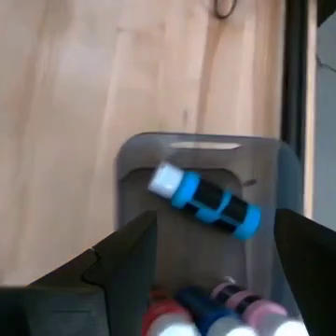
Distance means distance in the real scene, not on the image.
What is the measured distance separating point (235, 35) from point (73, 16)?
0.168 m

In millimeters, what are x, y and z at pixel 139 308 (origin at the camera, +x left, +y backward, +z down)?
(8, -82, 38)

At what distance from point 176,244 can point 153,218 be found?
18.8cm

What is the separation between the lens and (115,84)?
29.0 cm

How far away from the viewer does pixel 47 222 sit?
10.13 inches

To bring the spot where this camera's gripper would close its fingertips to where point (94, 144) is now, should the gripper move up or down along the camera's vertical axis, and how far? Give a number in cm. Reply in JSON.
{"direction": "up", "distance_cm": 4.0}

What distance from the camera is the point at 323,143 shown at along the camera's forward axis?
1.326 meters

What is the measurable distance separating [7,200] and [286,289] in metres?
0.257

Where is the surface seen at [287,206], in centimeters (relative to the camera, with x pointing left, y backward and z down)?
(-9.7, -23.7, 3.1)

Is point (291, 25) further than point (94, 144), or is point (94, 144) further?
point (291, 25)

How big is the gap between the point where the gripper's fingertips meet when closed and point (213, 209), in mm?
146

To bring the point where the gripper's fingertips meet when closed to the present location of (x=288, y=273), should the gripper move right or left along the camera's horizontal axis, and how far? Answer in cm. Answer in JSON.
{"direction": "right", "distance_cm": 1.8}

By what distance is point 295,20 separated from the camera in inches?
13.42

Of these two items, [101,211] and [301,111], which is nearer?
[101,211]

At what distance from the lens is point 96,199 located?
269mm

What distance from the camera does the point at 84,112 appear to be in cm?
27.9

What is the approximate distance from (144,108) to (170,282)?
6.37 inches

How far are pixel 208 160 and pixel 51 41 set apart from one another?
0.597 ft

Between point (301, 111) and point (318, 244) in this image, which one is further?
point (301, 111)

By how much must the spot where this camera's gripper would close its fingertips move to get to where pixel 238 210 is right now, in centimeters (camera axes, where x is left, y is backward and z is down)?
(-4.1, -14.7, 1.8)

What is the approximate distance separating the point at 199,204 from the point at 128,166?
75 mm

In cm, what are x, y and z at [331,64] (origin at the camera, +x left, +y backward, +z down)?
(-79.8, -141.2, -50.5)

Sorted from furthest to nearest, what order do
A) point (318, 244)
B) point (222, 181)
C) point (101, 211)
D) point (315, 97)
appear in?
point (315, 97) > point (222, 181) > point (101, 211) > point (318, 244)

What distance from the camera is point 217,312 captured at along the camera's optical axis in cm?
20.0

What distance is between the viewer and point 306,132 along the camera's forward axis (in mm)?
314

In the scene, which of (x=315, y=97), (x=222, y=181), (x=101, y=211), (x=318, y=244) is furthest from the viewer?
(x=315, y=97)

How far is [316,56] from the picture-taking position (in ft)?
1.121
